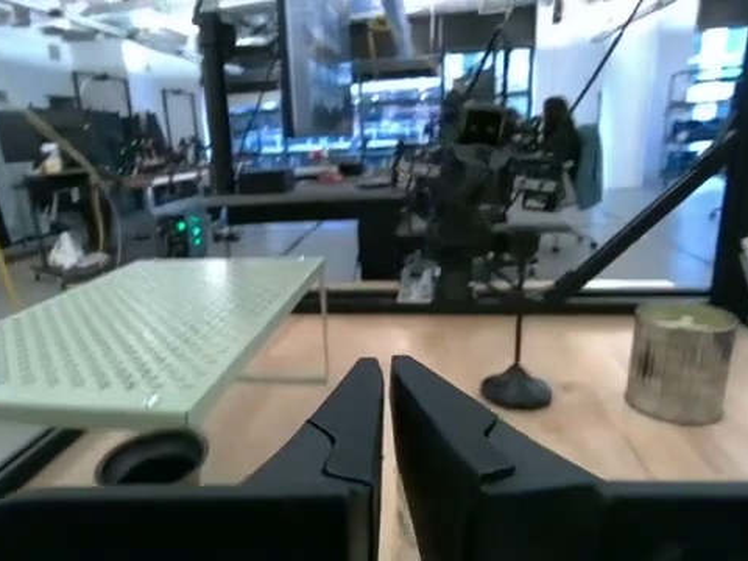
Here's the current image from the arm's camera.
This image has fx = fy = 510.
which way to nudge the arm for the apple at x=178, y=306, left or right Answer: no apple visible
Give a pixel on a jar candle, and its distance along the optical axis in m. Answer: x=683, y=362, 0.427 m
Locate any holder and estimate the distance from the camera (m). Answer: x=515, y=374, 0.505 m
